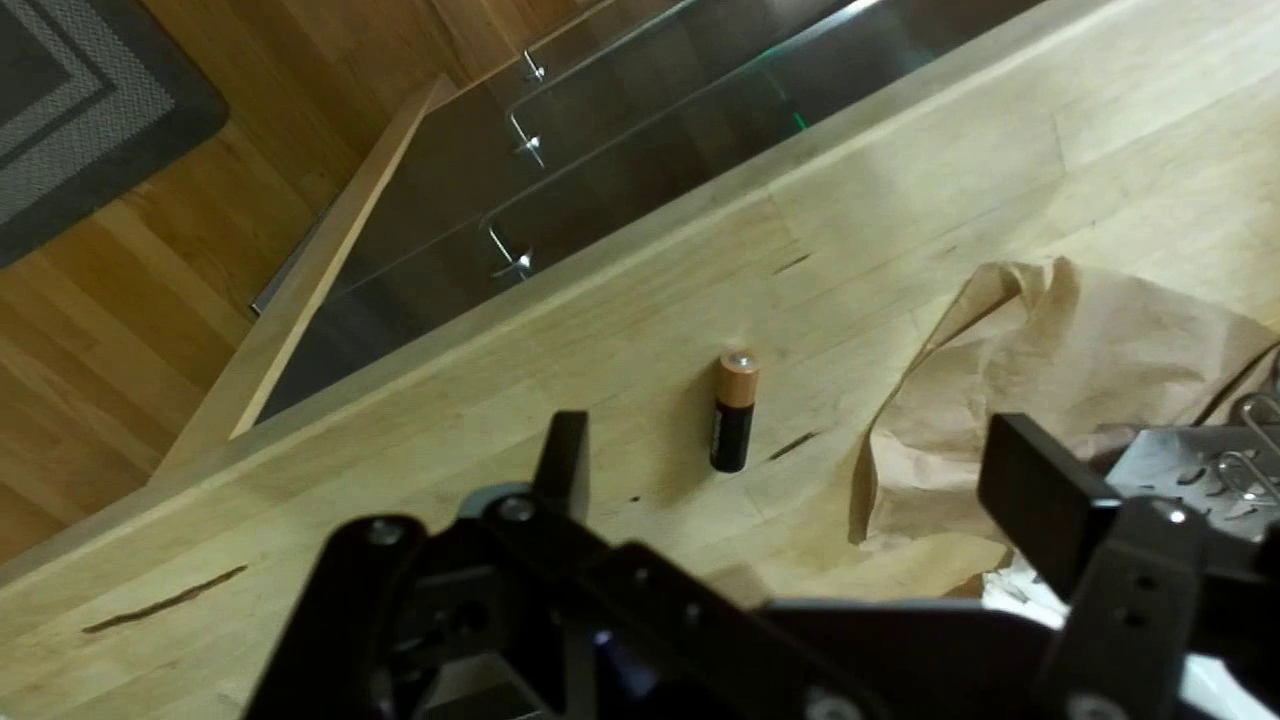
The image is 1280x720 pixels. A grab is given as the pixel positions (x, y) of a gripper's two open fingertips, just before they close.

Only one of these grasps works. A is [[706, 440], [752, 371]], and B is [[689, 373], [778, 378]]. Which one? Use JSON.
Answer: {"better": "B", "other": "too_narrow"}

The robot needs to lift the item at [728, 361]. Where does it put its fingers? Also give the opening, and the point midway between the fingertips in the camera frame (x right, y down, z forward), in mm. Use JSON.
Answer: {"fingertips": [[682, 406], [774, 406]], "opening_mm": 35, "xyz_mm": [31, 16, 272]}

